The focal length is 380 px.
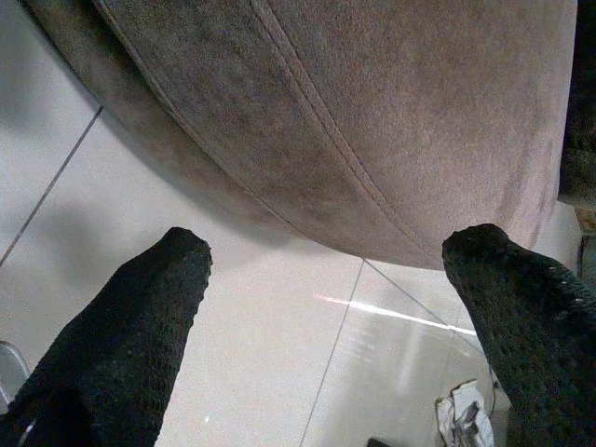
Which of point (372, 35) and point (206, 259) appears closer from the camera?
point (206, 259)

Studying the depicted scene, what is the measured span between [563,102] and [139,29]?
31.0cm

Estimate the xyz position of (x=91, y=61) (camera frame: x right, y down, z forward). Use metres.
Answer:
(-0.179, -0.135, 0.318)

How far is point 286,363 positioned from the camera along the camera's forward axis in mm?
668

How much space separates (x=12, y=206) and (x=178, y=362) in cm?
40.4

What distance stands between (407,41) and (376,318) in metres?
0.779

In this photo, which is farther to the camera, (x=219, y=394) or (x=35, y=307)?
(x=219, y=394)

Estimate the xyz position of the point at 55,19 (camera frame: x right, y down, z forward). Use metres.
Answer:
(-0.206, -0.169, 0.312)

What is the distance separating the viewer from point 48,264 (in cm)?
39.9

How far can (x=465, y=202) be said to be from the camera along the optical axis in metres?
0.239

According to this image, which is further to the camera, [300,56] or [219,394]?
[219,394]

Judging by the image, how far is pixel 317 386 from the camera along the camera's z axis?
73.5cm

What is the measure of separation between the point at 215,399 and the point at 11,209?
371 millimetres

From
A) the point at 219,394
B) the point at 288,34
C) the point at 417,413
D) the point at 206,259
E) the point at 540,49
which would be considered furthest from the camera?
the point at 417,413

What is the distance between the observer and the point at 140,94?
296 millimetres

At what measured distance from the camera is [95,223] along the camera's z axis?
0.429 meters

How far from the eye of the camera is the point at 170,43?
0.635 feet

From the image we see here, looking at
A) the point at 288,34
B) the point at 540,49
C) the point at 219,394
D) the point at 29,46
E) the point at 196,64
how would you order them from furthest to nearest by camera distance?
the point at 219,394 > the point at 29,46 > the point at 540,49 > the point at 196,64 > the point at 288,34

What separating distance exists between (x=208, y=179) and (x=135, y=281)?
0.299 meters

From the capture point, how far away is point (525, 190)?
0.917 ft

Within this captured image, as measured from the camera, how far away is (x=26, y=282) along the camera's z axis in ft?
1.266

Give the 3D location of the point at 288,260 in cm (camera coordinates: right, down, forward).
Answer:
(-2.2, 7.1, 65.8)

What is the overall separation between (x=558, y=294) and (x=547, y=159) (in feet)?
0.904
